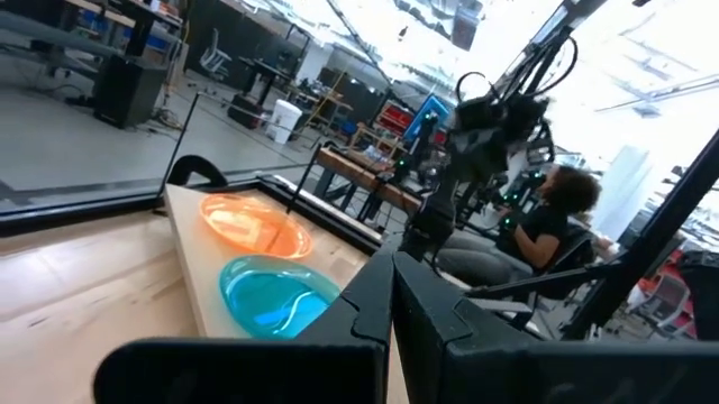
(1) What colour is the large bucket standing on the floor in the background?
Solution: White
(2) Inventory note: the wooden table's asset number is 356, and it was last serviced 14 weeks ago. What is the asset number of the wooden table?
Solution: The wooden table's asset number is 356.
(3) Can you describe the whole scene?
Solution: Black gripper fingers reach in from the bottom over a light wooden table, where an orange plate and a blue-green plate lie on a pale board. Behind the table, a person with curly dark hair sits in a chair beside black robotic equipment. The background is a bright, tilted view of a workshop with a grey floor, workbenches and office chairs.
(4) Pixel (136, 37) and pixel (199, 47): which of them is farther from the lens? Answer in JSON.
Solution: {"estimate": "pixel (199, 47)"}
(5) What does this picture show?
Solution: A gripper's view of two translucent plates on a pale board on a wooden table, with a person sitting near robotic equipment in a workshop.
